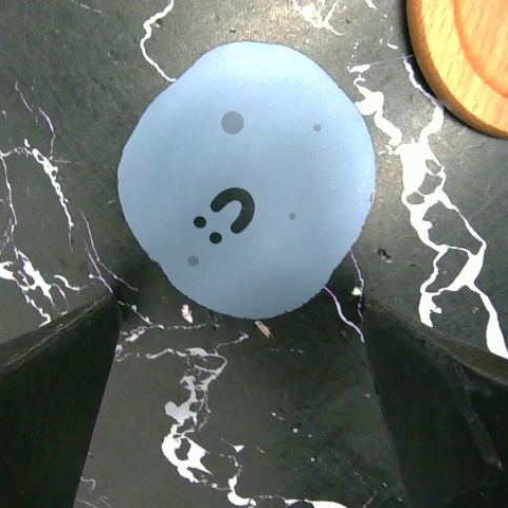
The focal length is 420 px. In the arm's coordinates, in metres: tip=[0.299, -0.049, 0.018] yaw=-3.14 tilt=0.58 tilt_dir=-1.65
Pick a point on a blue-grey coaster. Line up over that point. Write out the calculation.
Blue-grey coaster: pixel (247, 180)
Spot straight below the gripper: (238, 307)
Gap right in the picture ~ 0.002 m
Gap up in the picture ~ 0.046 m
Picture right, in the arm's axes = (cos(yaw), sin(yaw)) = (cos(-3.14), sin(-3.14)) = (-1.000, -0.002)
Picture up, in the arm's axes = (-sin(yaw), cos(yaw)) = (0.002, -1.000)
Move = gap right * picture right + gap up * picture up = 0.002 * (-1.000, -0.002) + 0.046 * (0.002, -1.000) = (-0.002, -0.046) m
Target = tip + move = (0.299, -0.049) + (-0.002, -0.046) = (0.297, -0.095) m
Distance to move = sqrt((-0.002)**2 + (-0.046)**2) = 0.046 m
Lined up before the move (within 0.02 m)? 0.046 >= 0.02, so no
